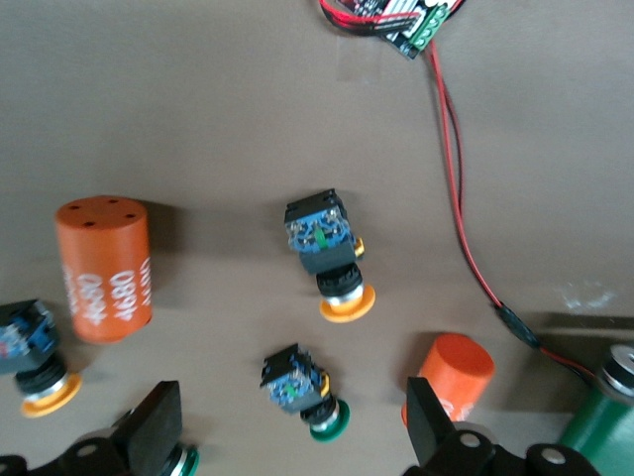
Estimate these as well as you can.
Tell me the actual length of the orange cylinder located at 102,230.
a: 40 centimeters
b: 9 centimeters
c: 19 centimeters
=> b
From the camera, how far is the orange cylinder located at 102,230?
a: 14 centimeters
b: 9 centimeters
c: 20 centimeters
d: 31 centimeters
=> c
